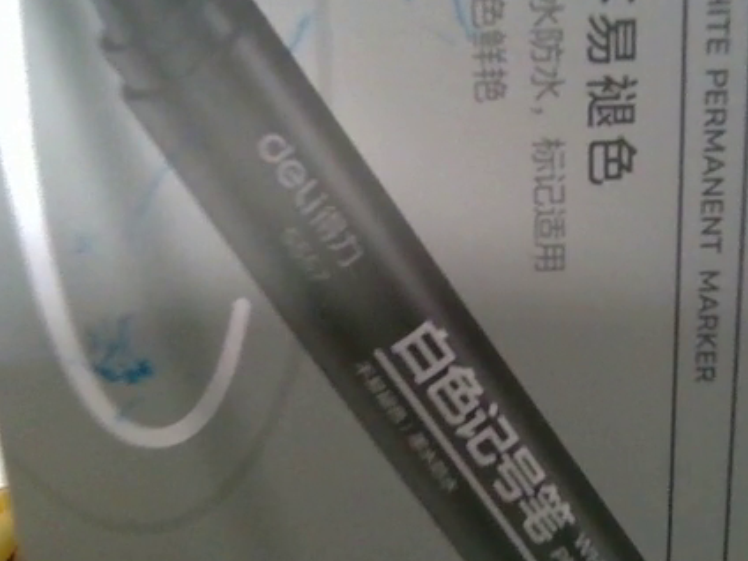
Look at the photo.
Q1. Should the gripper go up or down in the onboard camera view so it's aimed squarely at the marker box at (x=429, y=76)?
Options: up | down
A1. up

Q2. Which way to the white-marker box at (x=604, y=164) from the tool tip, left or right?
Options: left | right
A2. right

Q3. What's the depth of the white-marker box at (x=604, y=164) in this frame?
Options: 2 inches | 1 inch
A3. 2 inches

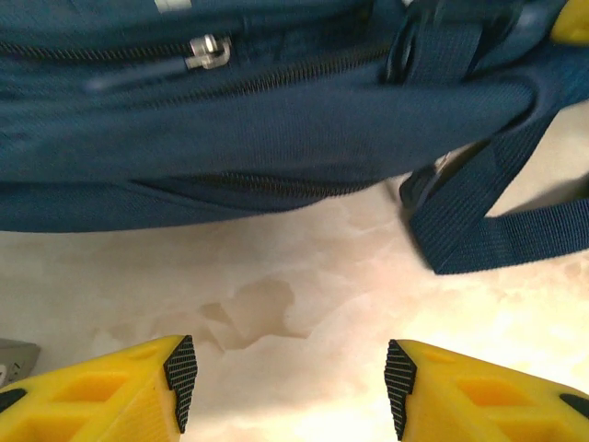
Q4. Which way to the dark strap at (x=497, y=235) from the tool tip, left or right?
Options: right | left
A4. right

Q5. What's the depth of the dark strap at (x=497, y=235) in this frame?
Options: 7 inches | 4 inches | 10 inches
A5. 7 inches

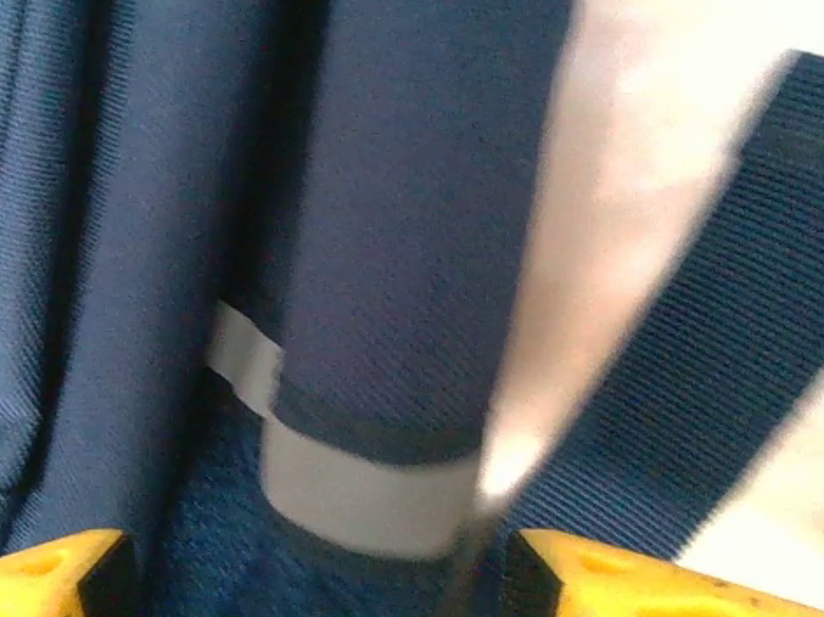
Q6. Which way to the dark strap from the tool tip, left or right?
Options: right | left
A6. right

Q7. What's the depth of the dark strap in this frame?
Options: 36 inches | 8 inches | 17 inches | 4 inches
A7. 4 inches

